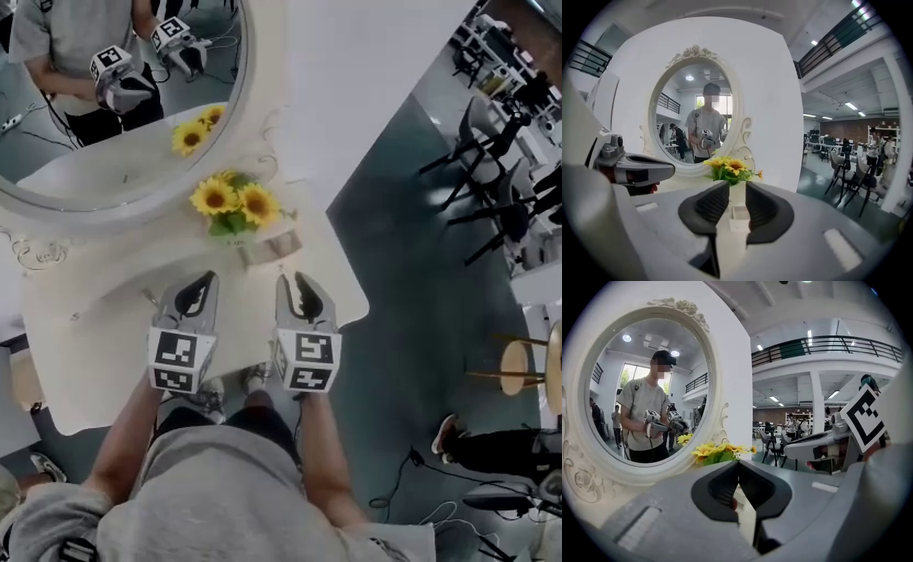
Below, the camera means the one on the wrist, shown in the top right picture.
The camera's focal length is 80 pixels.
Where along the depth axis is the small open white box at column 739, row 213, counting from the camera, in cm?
Looks like 27.3 centimeters.
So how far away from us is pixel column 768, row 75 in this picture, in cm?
I'd estimate 37.1 centimeters.
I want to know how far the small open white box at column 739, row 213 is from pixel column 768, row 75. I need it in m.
Close to 0.682 meters.
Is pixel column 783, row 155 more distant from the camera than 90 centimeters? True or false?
False
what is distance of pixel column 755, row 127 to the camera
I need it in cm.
Around 37.5 centimeters.
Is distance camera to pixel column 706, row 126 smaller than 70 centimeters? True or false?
True
